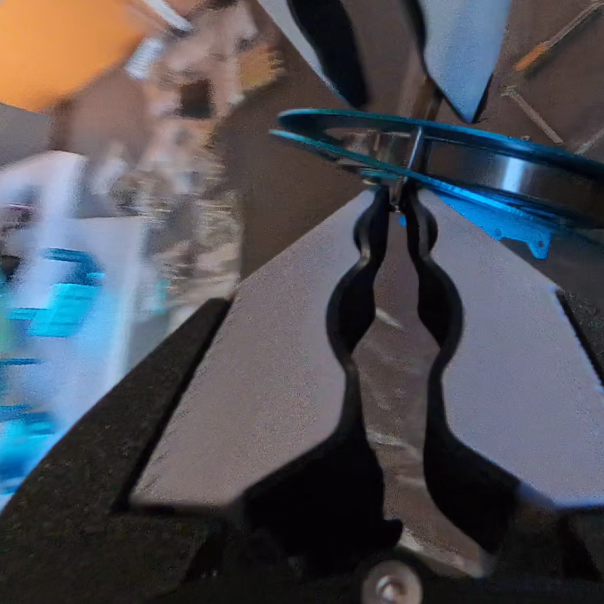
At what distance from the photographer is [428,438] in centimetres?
7.8

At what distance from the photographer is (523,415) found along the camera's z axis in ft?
0.235

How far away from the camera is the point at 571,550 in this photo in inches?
2.31

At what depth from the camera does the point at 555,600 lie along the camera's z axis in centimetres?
5.1

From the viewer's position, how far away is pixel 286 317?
0.092 metres

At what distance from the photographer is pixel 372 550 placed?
249 millimetres

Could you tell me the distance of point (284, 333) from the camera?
0.294 ft

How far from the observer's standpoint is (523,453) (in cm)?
6.7

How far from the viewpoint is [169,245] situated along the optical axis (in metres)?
0.370
